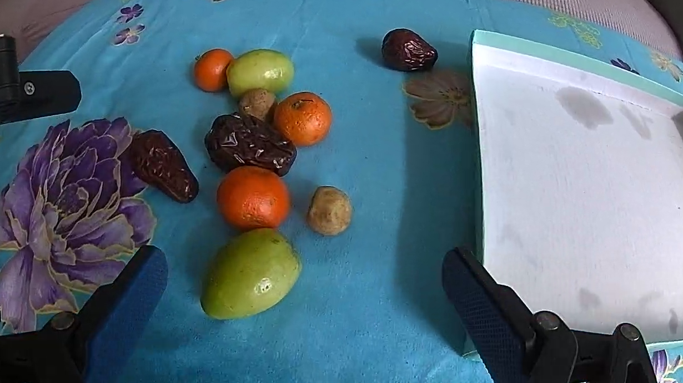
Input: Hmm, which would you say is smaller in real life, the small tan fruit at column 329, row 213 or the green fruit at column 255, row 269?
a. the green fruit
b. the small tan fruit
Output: b
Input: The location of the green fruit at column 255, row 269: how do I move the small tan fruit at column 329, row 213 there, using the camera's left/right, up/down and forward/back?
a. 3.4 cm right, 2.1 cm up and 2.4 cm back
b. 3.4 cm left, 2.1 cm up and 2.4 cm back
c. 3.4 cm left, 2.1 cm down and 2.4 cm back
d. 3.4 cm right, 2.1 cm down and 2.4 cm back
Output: c
